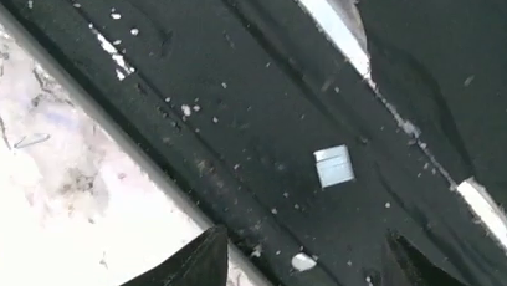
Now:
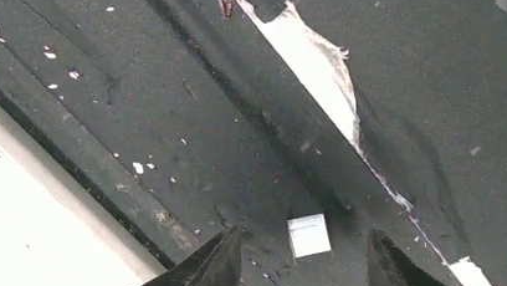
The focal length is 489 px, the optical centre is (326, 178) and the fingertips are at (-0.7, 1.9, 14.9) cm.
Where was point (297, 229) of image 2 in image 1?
[323, 161]
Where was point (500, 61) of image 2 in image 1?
[480, 4]
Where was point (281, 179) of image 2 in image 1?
[307, 115]
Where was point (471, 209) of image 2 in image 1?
[470, 133]
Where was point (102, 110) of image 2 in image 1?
[157, 60]
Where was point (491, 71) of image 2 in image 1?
[474, 13]
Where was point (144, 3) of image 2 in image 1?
out of view
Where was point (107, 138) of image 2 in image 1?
[160, 85]
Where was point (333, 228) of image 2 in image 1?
[354, 157]
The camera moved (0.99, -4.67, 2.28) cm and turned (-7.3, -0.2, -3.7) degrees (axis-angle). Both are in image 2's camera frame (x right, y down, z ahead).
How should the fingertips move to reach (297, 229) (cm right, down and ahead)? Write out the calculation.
In image 1: (323, 161)
Lens distortion: small
Without the rotation = (323, 161) rotated by (7.3, 0.2, 3.7) degrees = (328, 98)
Shift in y = 98 - 229 = -131 px
Pixels from centre = 98 - 178 = -80 px
Depth = (focal length × move down - pixels from centre × move ahead) / shift = (489 × (-4.67) - (-80) × 2.28) / (-131) = (-2283.63 - (-182.4)) / (-131) = -2101.23 / (-131) = 16.0 cm
Right of the camera = (x - centre x) × depth / focal length = (297 - 326) × 16.0 / 489 = -0.9 cm
Down from the camera = (y - centre y) × depth / focal length = (229 - 178) × 16.0 / 489 = 1.7 cm
Offset = (right, down, depth) - fingertips = (-0.9, 1.7, 16.0) - (-0.7, 1.9, 14.9) = (-0.2, -0.2, 1.1) cm
Would the fingertips close on that exact spot? maybe
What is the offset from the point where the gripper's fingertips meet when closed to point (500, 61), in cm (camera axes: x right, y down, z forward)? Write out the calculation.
In image 1: (480, 4)
Lens distortion: small
Without the rotation = (480, 4) rotated by (7.3, 0.2, 3.7) degrees = (504, -59)
Shift in y = -59 - 61 = -120 px
Pixels from centre = -59 - 178 = -237 px
Depth = (focal length × move down - pixels from centre × move ahead) / shift = (489 × (-4.67) - (-237) × 2.28) / (-120) = (-2283.63 - (-540.36)) / (-120) = -1743.27 / (-120) = 14.5 cm
Right of the camera = (x - centre x) × depth / focal length = (500 - 326) × 14.5 / 489 = 5.2 cm
Down from the camera = (y - centre y) × depth / focal length = (61 - 178) × 14.5 / 489 = -3.5 cm
Offset = (right, down, depth) - fingertips = (5.2, -3.5, 14.5) - (-0.7, 1.9, 14.9) = (5.9, -5.4, -0.4) cm
Would the fingertips close on that exact spot? no
